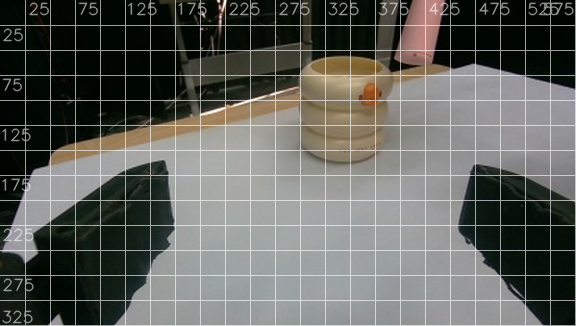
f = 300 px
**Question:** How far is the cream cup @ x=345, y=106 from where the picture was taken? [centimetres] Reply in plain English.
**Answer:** 30 centimetres, roughly.

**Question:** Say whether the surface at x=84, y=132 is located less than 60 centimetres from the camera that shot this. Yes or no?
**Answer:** no

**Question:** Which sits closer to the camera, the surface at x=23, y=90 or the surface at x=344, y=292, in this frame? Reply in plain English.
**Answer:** The surface at x=344, y=292 is closer to the camera.

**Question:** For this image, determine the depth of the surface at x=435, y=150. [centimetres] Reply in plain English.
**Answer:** Roughly 36 centimetres from the viewpoint.

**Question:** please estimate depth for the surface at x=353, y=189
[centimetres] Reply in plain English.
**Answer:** Looks like 30 centimetres.

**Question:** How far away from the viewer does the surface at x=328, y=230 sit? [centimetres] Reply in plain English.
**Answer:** I'd say 26 centimetres.

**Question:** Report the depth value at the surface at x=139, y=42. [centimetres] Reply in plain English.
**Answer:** It's roughly 151 centimetres from the lens.

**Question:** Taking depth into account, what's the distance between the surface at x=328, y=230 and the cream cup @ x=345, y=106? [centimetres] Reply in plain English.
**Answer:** That's roughly 12 centimetres.

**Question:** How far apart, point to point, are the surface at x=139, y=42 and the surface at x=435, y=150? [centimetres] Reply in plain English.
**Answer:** 161 centimetres

